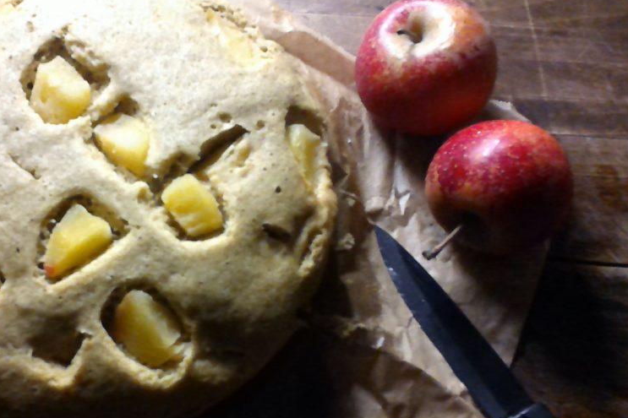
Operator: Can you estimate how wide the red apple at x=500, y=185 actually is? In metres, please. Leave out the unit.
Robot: 0.072
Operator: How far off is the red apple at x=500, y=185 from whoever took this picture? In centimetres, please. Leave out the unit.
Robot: 47.7
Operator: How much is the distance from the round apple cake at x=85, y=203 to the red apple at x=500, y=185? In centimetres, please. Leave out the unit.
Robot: 19.9
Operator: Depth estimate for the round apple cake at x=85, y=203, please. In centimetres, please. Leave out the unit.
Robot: 44.6
